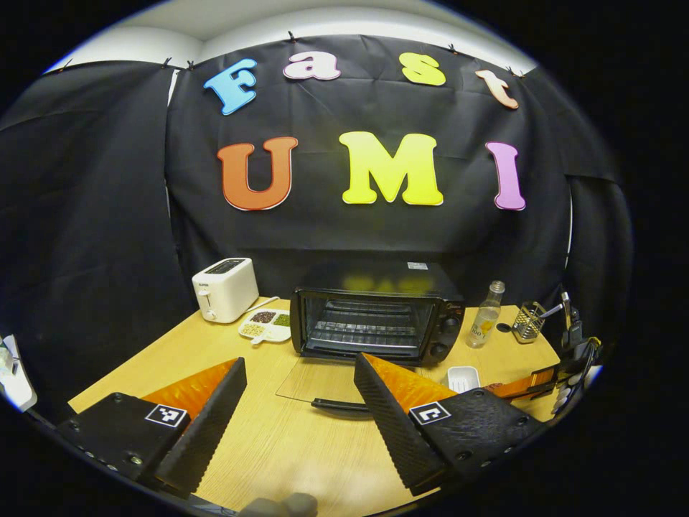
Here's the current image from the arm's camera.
Find the distance between the point at x=129, y=266 and the camera. Answer: 56.4cm
what is distance of the point at x=392, y=132 to the camera Answer: 69.3cm
Using depth, how far is the point at x=151, y=260 from the point at x=399, y=423? Answer: 96.4cm
Along the viewing direction, how far away is the point at x=305, y=406? Answer: 34.6cm
Compare the point at x=151, y=260 with the point at x=427, y=319: which one is closer to the camera? Answer: the point at x=427, y=319
So how far is the point at x=418, y=214 from the point at x=129, y=266? Answer: 107.4cm
how far is it the point at x=427, y=319 to the point at x=392, y=132 Answer: 69.3cm
